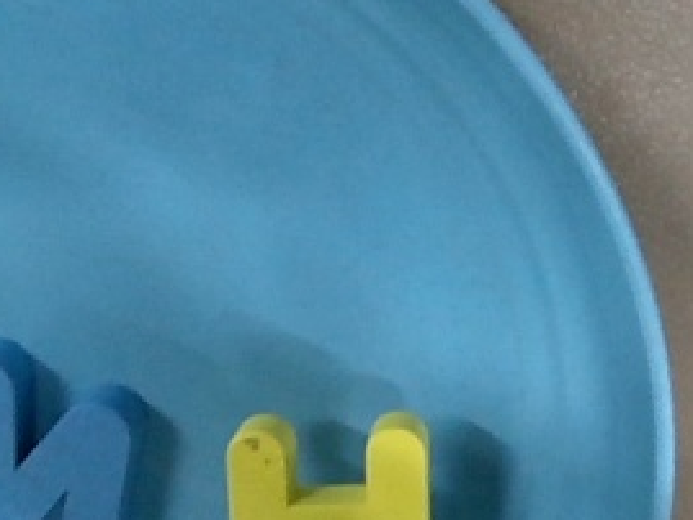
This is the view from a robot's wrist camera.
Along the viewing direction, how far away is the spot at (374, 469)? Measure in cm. around 14.5 centimeters
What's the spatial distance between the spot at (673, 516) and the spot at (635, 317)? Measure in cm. around 5.3 centimeters
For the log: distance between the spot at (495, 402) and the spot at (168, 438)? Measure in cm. around 5.4 centimeters
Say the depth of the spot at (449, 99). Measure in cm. around 14.1 centimeters
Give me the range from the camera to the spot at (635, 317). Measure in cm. around 13.2 centimeters
